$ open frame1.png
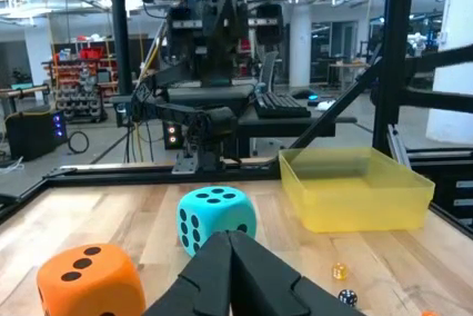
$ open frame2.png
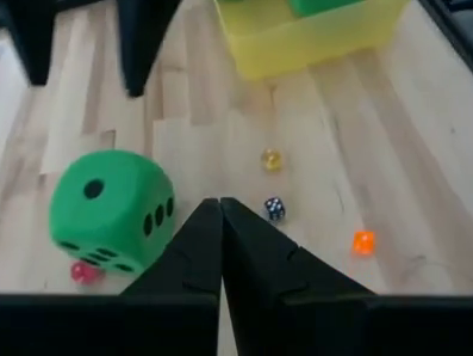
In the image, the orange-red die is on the right.
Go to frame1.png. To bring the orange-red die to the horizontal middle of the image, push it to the right.
